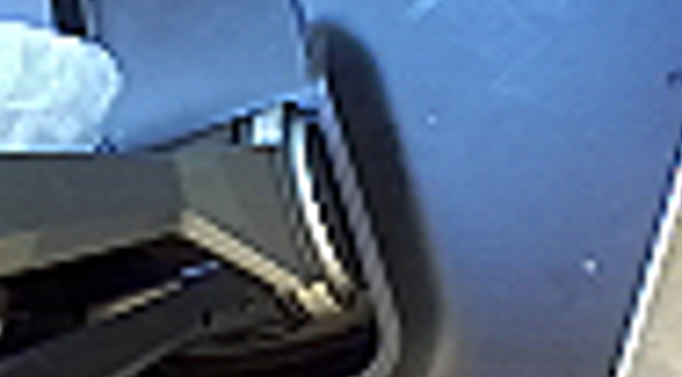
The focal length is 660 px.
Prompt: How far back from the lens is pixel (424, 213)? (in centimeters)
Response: Its depth is about 37.8 centimeters.

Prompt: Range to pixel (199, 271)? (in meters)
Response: Roughly 0.283 meters from the viewpoint.

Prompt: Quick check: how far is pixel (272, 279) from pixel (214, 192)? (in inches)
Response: Around 2.0 inches.

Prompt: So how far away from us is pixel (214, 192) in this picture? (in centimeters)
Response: Pixel (214, 192) sits about 27.0 centimeters away.

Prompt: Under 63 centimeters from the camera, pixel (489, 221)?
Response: Yes

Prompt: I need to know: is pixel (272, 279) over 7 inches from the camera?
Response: Yes

